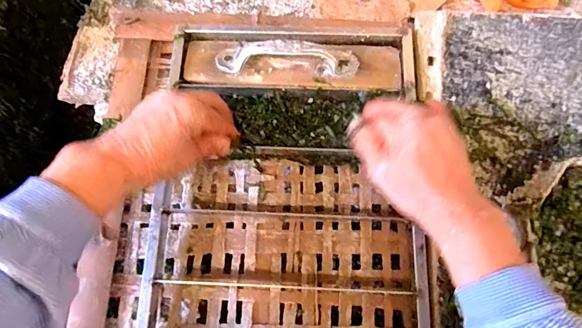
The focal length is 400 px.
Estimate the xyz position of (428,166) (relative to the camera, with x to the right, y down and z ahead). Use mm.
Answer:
(102, 2, 298)

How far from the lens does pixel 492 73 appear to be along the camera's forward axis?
415 mm

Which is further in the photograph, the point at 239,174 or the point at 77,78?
the point at 77,78

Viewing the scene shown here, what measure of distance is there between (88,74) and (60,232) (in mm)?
272

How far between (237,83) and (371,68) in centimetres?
13.7

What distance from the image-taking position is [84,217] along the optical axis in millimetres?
267

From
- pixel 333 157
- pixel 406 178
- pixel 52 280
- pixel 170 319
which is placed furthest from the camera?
pixel 333 157

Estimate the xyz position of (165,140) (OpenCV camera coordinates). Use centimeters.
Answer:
(-9.6, -1.8, 31.0)

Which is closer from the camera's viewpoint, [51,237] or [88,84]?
[51,237]

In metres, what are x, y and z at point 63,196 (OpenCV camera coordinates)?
(-0.146, 0.021, 0.260)

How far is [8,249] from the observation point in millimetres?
226

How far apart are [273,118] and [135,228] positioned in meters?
0.17

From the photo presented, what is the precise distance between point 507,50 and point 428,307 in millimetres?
277

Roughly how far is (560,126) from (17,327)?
0.47 meters

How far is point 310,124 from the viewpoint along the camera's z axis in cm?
40.3

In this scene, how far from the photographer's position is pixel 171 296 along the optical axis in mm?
375

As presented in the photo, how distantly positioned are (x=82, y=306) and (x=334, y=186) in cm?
25.7

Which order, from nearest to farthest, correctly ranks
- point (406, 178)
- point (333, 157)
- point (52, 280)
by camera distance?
1. point (52, 280)
2. point (406, 178)
3. point (333, 157)

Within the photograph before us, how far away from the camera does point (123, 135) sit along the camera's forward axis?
31.0 cm

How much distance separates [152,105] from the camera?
0.32 metres

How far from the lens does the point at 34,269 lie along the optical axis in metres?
0.23

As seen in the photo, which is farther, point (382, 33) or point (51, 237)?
point (382, 33)

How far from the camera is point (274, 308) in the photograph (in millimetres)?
368
